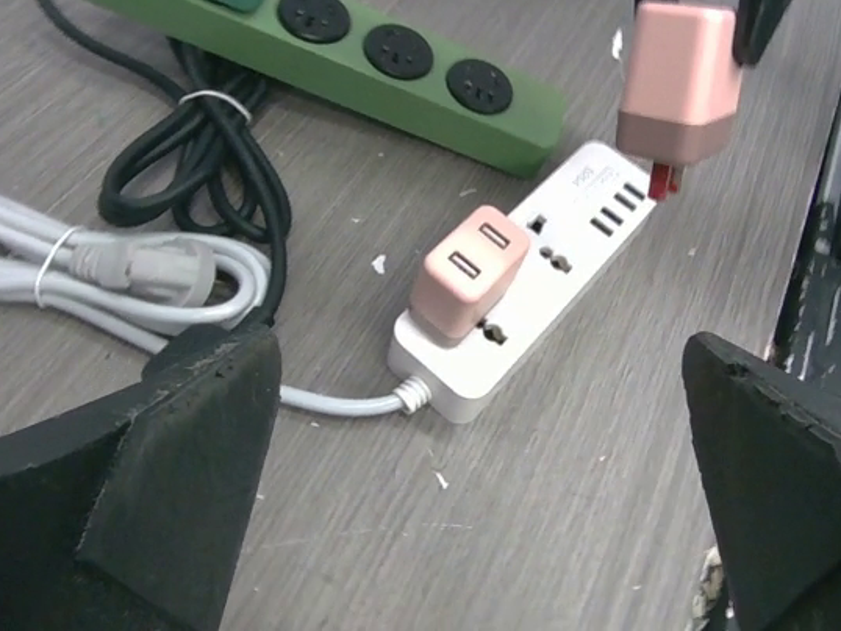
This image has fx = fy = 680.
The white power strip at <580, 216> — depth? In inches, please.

about 12.8 in

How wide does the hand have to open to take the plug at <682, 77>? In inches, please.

about 1.4 in

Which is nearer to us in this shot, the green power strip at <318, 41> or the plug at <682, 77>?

the plug

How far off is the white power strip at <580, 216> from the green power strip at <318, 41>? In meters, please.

about 0.152 m

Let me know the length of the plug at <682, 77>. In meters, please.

about 0.061 m

